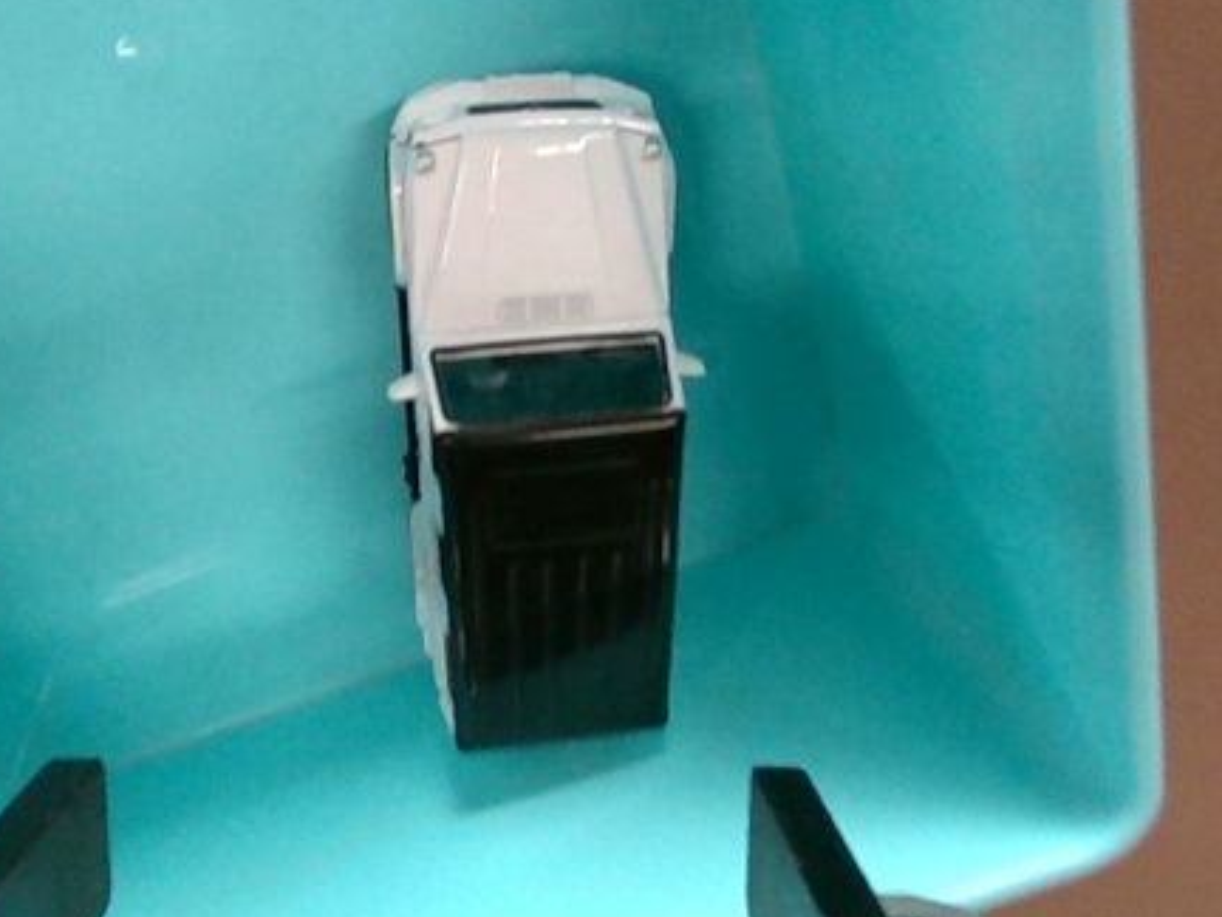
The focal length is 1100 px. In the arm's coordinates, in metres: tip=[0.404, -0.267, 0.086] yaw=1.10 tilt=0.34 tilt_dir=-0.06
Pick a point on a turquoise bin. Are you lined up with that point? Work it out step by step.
Turquoise bin: at (15, 26)
Going straight down, the gripper lands at: (408, 554)
Offset right in the picture: about -0.063 m
Offset up in the picture: about 0.102 m
Picture right, in the arm's axes = (cos(yaw), sin(yaw)) = (cos(1.10), sin(1.10)) = (0.454, 0.891)
Picture up, in the arm's axes = (-sin(yaw), cos(yaw)) = (-0.891, 0.454)
Move = offset right * picture right + offset up * picture up = -0.063 * (0.454, 0.891) + 0.102 * (-0.891, 0.454) = (-0.119, -0.010) m
Target = tip + move = (0.404, -0.267) + (-0.119, -0.010) = (0.285, -0.277) m
Distance to move = sqrt((-0.119)^2 + (-0.010)^2) = 0.119 m
Lined up (within 0.02 m)? 0.119 >= 0.02, so no
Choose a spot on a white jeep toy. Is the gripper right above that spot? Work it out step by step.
White jeep toy: at (533, 182)
Going straight down, the gripper lands at: (408, 554)
Offset right in the picture: about 0.025 m
Offset up in the picture: about 0.077 m
Picture right, in the arm's axes = (cos(yaw), sin(yaw)) = (cos(1.10), sin(1.10)) = (0.454, 0.891)
Picture up, in the arm's axes = (-sin(yaw), cos(yaw)) = (-0.891, 0.454)
Move = offset right * picture right + offset up * picture up = 0.025 * (0.454, 0.891) + 0.077 * (-0.891, 0.454) = (-0.057, 0.057) m
Target = tip + move = (0.404, -0.267) + (-0.057, 0.057) = (0.347, -0.210) m
Distance to move = sqrt((-0.057)^2 + 0.057^2) = 0.081 m
Lined up (within 0.02 m)? 0.081 >= 0.02, so no
